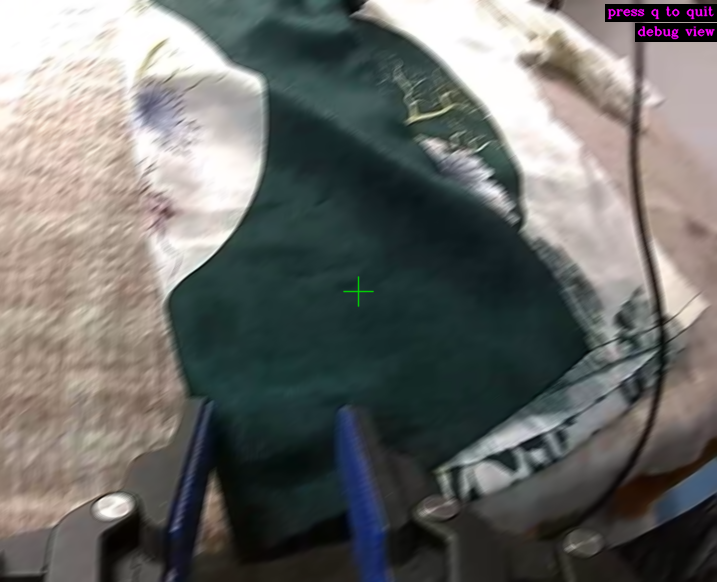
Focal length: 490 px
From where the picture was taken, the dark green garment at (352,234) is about 189mm away.
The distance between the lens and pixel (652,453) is 220mm.
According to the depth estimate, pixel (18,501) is 98mm from the camera.
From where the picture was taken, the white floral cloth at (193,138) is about 181mm away.
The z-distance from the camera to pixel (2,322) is 121mm.
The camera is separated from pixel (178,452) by 91mm.
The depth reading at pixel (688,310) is 291mm.
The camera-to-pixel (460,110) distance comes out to 302mm.
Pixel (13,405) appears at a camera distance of 111mm.
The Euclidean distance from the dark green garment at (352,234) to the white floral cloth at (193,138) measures 75mm.
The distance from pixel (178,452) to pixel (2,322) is 82mm.
